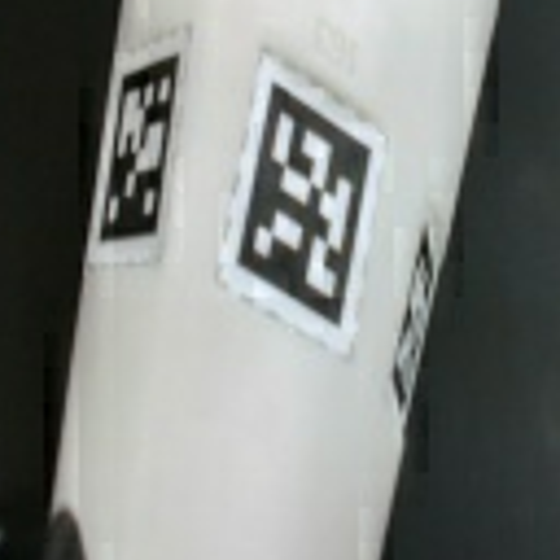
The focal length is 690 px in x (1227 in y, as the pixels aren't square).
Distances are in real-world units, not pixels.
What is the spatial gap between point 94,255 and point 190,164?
0.029 meters

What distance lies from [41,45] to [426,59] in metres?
0.136

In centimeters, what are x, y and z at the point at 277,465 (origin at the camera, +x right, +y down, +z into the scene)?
(0.0, 1.9, 12.5)

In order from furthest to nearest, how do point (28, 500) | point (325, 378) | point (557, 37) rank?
point (557, 37), point (28, 500), point (325, 378)

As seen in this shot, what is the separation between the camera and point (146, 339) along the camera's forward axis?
0.130 meters

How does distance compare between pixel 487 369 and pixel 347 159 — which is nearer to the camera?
pixel 347 159

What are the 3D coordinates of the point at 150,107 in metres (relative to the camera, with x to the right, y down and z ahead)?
(-0.025, -0.019, 0.140)

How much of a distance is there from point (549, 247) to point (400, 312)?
0.084m

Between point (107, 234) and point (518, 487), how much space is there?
0.112 m

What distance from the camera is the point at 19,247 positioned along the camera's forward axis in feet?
0.683

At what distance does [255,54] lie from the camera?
0.425 feet

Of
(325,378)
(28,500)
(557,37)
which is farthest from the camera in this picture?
(557,37)

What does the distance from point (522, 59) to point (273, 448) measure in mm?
133

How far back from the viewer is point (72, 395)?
0.147 meters

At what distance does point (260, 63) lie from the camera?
12.9cm

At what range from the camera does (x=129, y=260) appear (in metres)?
0.137

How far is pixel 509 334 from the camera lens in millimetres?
193

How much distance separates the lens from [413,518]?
182 mm

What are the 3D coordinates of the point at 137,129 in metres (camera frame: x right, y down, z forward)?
(-0.028, -0.017, 0.142)

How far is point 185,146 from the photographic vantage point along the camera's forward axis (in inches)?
5.18

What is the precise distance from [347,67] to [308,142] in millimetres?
11

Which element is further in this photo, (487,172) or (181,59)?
(487,172)

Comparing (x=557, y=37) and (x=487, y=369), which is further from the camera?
(x=557, y=37)
